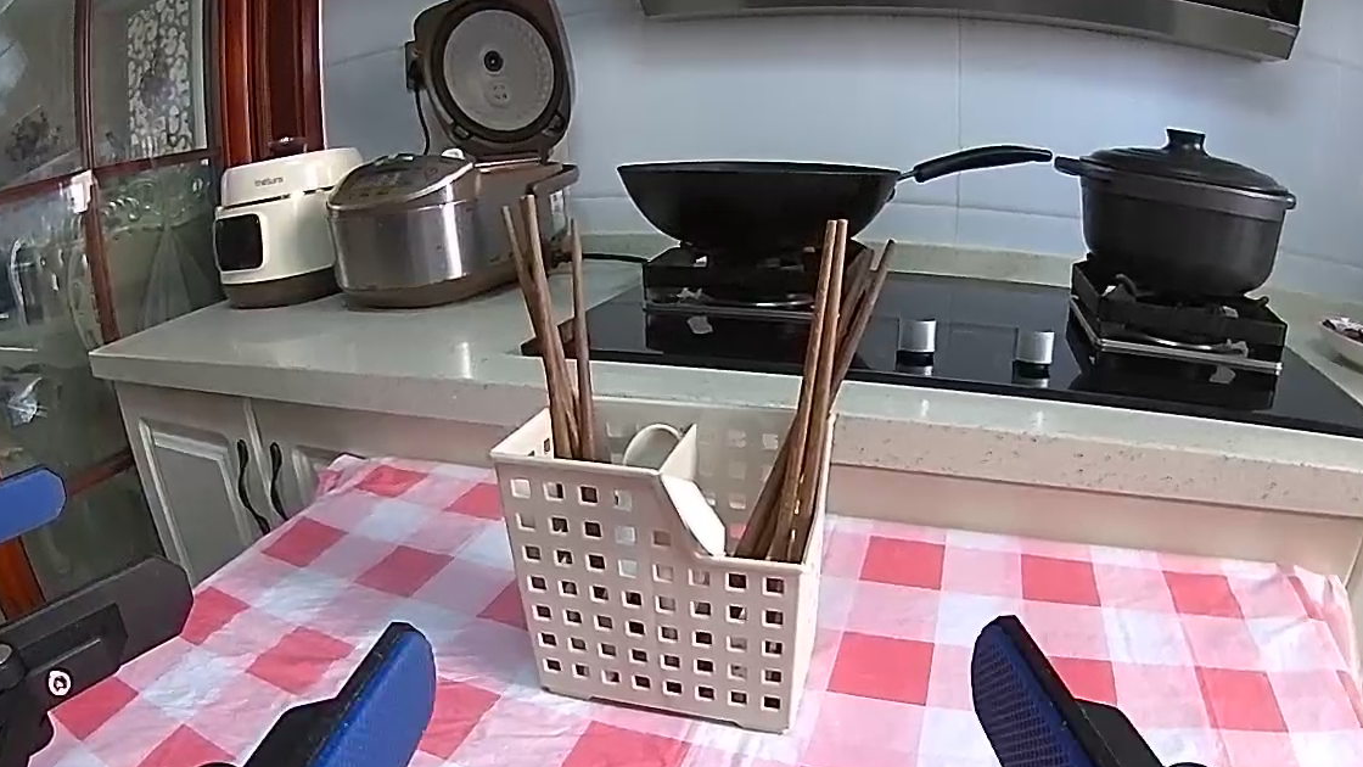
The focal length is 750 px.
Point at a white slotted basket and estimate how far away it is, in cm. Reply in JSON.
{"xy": [635, 616], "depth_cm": 35.6}
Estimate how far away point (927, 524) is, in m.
0.551
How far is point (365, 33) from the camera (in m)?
1.180
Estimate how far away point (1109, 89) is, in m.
0.860
